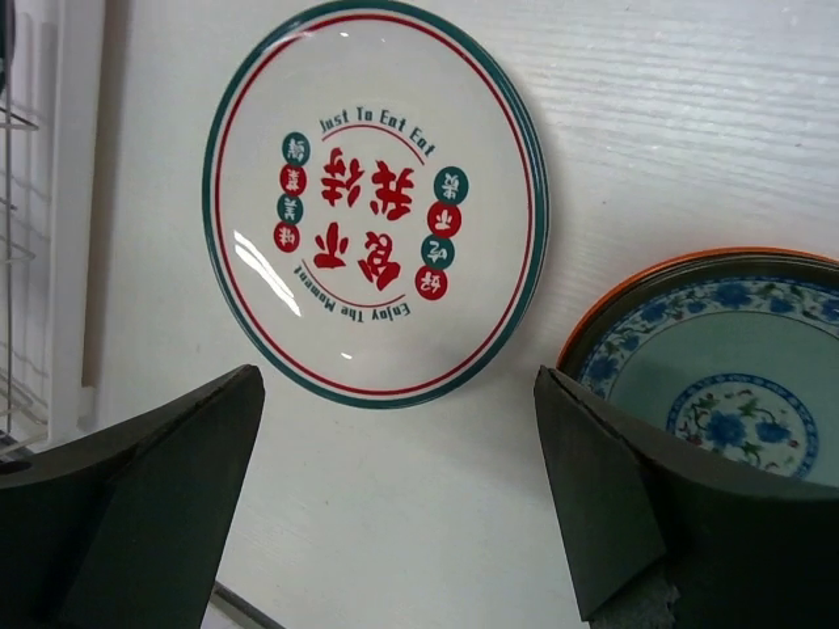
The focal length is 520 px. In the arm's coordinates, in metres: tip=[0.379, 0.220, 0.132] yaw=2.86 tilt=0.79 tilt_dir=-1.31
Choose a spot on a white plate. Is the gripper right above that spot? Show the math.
White plate: pixel (376, 186)
Where the gripper would land: (505, 316)
Gap right in the picture ~ -0.076 m
Gap up in the picture ~ 0.057 m
Picture right, in the arm's axes = (cos(yaw), sin(yaw)) = (cos(2.86), sin(2.86)) = (-0.961, 0.278)
Picture up, in the arm's axes = (-sin(yaw), cos(yaw)) = (-0.278, -0.961)
Move = gap right * picture right + gap up * picture up = -0.076 * (-0.961, 0.278) + 0.057 * (-0.278, -0.961) = (0.057, -0.076) m
Goal = tip + move = (0.379, 0.220) + (0.057, -0.076) = (0.436, 0.144) m
Length of the move = sqrt(0.057**2 + (-0.076)**2) = 0.095 m
Lined up (within 0.02 m)? 0.095 >= 0.02, so no
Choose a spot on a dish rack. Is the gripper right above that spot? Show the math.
Dish rack: pixel (36, 252)
Where the gripper would land: (505, 316)
Gap right in the picture ~ -0.405 m
Gap up in the picture ~ 0.007 m
Picture right, in the arm's axes = (cos(yaw), sin(yaw)) = (cos(2.86), sin(2.86)) = (-0.961, 0.278)
Picture up, in the arm's axes = (-sin(yaw), cos(yaw)) = (-0.278, -0.961)
Move = gap right * picture right + gap up * picture up = -0.405 * (-0.961, 0.278) + 0.007 * (-0.278, -0.961) = (0.387, -0.119) m
Goal = tip + move = (0.379, 0.220) + (0.387, -0.119) = (0.766, 0.101) m
Length of the move = sqrt(0.387**2 + (-0.119)**2) = 0.405 m
Lined up (within 0.02 m)? 0.405 >= 0.02, so no
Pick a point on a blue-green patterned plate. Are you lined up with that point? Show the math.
Blue-green patterned plate: pixel (715, 347)
Where the gripper would land: (505, 316)
Gap right in the picture ~ 0.085 m
Gap up in the picture ~ -0.007 m
Picture right, in the arm's axes = (cos(yaw), sin(yaw)) = (cos(2.86), sin(2.86)) = (-0.961, 0.278)
Picture up, in the arm's axes = (-sin(yaw), cos(yaw)) = (-0.278, -0.961)
Move = gap right * picture right + gap up * picture up = 0.085 * (-0.961, 0.278) + (-0.007) * (-0.278, -0.961) = (-0.080, 0.030) m
Goal = tip + move = (0.379, 0.220) + (-0.080, 0.030) = (0.299, 0.250) m
Length of the move = sqrt((-0.080)**2 + 0.030**2) = 0.085 m
Lined up (within 0.02 m)? 0.085 >= 0.02, so no
